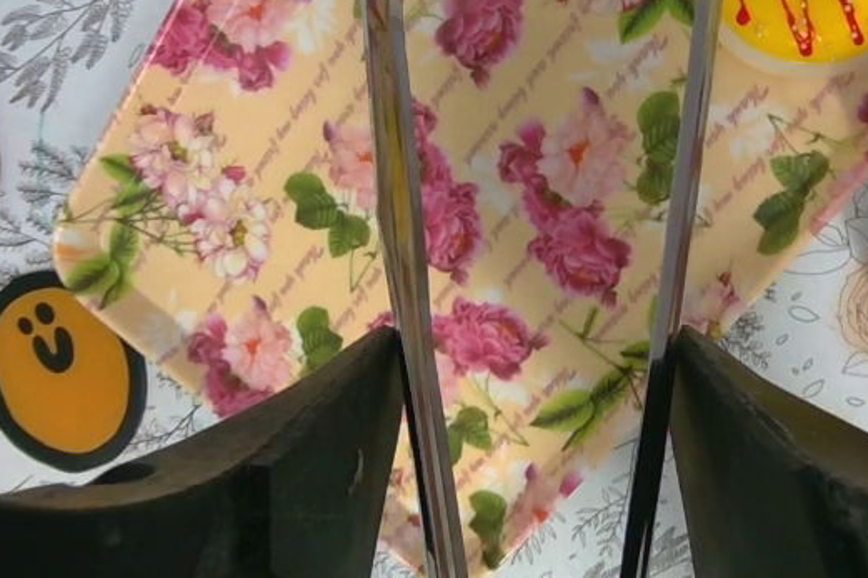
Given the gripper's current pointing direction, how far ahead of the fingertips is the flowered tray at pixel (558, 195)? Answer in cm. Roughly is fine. About 9 cm, forward only.
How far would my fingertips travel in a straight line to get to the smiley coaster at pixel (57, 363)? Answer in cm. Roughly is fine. Something like 25 cm.
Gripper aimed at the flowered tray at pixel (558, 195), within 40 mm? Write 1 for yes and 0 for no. 0
